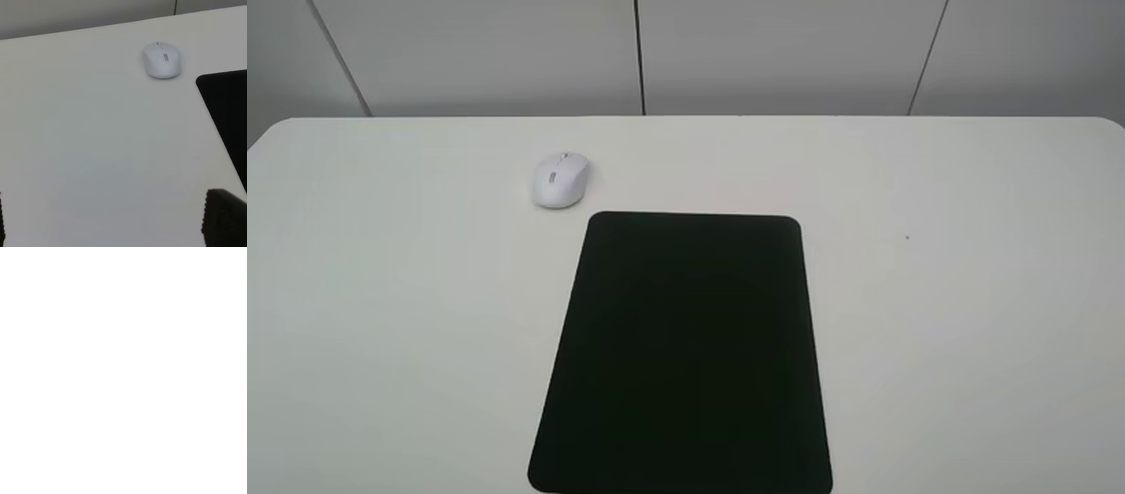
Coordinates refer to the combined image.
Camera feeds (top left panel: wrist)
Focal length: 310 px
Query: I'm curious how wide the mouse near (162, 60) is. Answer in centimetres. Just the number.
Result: 6
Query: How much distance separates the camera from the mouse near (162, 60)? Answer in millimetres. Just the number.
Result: 557
